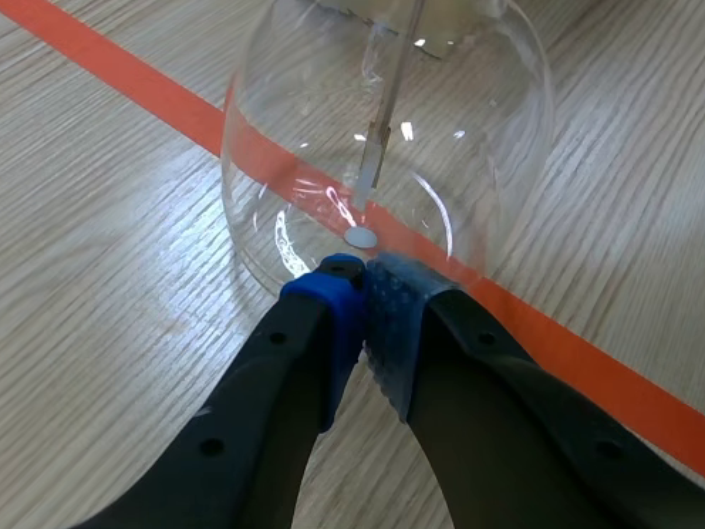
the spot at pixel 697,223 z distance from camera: 0.233 m
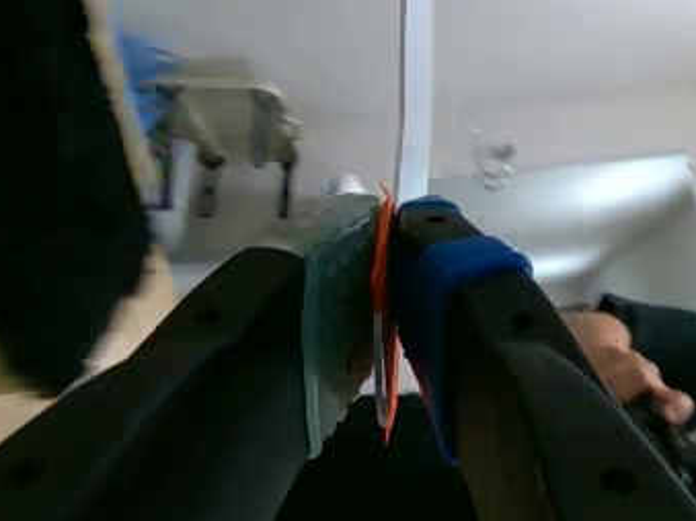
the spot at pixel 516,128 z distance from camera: 2.603 m
